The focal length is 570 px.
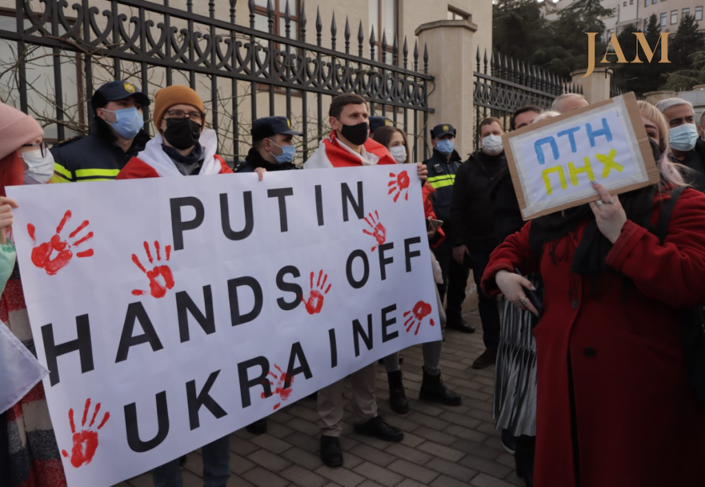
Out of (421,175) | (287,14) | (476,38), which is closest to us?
(421,175)

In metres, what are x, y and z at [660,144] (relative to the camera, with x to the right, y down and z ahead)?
(1.13, -0.36, 2.10)

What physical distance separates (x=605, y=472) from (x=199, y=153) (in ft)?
7.77

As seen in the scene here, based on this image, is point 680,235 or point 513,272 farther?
point 513,272

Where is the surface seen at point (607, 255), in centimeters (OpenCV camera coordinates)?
(83, 4, 184)

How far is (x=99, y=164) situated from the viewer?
10.9 ft

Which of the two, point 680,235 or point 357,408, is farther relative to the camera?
point 357,408

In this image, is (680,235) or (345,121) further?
(345,121)

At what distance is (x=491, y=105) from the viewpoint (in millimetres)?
7430

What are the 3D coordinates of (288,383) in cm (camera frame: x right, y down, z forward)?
(-33, 72, 294)

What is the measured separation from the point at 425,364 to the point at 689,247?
2613 mm

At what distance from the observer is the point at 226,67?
4.24 meters

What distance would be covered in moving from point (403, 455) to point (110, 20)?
3266 millimetres

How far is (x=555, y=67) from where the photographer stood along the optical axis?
3191cm

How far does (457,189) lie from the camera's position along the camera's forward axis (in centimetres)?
510

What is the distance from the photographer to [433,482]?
3.13 m

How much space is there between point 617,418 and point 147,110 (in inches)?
147

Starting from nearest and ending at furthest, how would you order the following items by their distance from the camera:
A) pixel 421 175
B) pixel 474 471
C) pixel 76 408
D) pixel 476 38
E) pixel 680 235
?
1. pixel 680 235
2. pixel 76 408
3. pixel 474 471
4. pixel 421 175
5. pixel 476 38

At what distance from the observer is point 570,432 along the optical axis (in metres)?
2.05

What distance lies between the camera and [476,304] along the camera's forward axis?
691cm

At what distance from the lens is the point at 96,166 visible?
3322 mm

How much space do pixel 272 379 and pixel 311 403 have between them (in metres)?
1.54

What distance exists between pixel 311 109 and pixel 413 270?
7215mm
